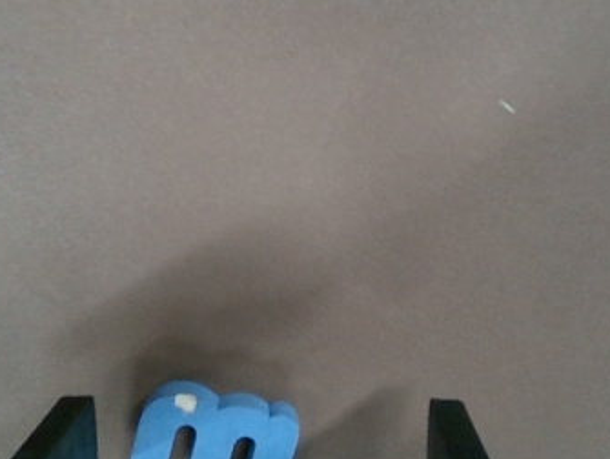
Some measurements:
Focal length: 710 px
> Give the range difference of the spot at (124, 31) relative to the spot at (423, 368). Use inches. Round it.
About -1 inch.
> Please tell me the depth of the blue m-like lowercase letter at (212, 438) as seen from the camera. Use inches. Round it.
About 6 inches.
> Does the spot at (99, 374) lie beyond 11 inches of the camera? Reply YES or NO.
NO.
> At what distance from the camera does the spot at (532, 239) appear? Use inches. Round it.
About 7 inches.
